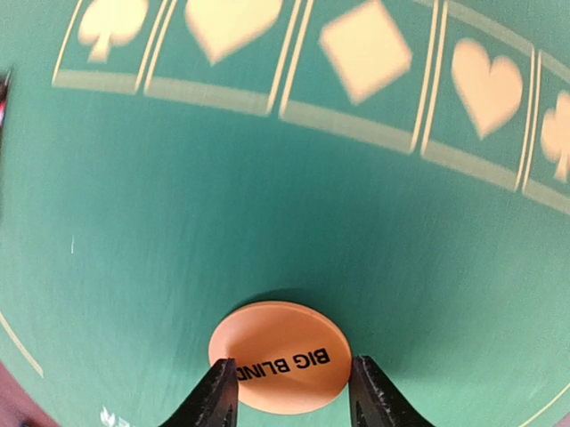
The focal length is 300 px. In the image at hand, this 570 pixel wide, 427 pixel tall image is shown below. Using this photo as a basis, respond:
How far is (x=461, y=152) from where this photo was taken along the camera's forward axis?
0.284 feet

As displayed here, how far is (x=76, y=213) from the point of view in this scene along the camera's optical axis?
0.09 m

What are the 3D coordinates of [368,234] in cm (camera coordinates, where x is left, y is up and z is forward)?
(-2.4, -0.7, 9.1)

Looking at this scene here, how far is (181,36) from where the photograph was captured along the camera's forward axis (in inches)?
3.24

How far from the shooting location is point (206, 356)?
0.10 meters

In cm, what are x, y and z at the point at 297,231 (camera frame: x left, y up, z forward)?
(-0.3, -0.6, 9.1)

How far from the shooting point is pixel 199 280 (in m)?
0.09

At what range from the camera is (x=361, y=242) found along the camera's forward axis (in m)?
0.09

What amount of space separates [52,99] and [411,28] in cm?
13.2

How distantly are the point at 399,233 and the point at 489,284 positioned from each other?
1.76 inches

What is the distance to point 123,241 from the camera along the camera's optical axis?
0.303 feet

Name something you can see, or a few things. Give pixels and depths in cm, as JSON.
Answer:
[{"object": "green mat", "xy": [267, 205], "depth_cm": 9.0}, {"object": "orange disc", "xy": [280, 356], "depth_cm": 8.9}]

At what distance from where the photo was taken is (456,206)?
3.51 inches

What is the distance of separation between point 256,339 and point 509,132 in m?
0.11

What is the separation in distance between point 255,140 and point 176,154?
2.5 centimetres
